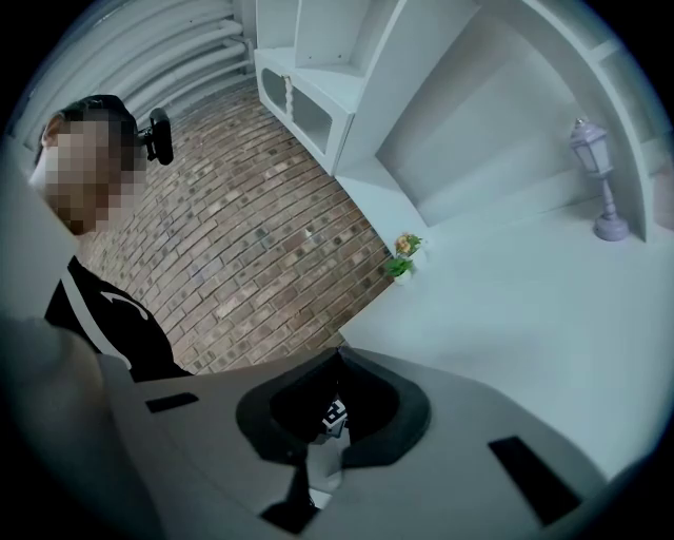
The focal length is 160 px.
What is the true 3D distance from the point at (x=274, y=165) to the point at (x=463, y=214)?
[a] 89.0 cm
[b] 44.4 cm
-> [a]
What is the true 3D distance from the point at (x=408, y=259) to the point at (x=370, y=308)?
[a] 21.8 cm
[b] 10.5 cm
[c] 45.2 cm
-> [a]
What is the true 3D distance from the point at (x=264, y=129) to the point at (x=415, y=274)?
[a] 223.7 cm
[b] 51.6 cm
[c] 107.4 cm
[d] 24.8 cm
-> [c]
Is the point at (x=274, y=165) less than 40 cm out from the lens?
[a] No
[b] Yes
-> [a]
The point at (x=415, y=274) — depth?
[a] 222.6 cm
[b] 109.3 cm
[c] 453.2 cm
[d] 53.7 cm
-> [d]
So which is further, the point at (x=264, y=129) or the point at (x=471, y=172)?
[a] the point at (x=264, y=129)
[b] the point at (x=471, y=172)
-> [a]
